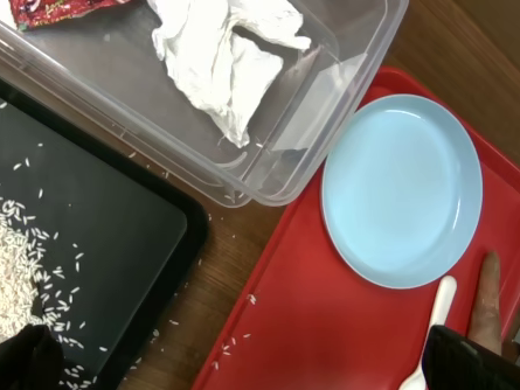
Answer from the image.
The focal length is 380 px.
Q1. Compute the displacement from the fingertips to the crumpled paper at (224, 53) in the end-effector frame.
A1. Go 1 cm left, 5 cm up and 24 cm forward.

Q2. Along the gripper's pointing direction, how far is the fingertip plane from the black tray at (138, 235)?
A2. Looks like 20 cm.

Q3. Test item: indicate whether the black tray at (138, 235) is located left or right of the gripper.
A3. The black tray at (138, 235)? left.

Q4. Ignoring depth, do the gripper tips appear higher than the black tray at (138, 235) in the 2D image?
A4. No.

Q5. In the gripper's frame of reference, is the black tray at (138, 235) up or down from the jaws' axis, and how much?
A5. In gripper coordinates, the vertical correction needed to align with the black tray at (138, 235) is 8 cm down.

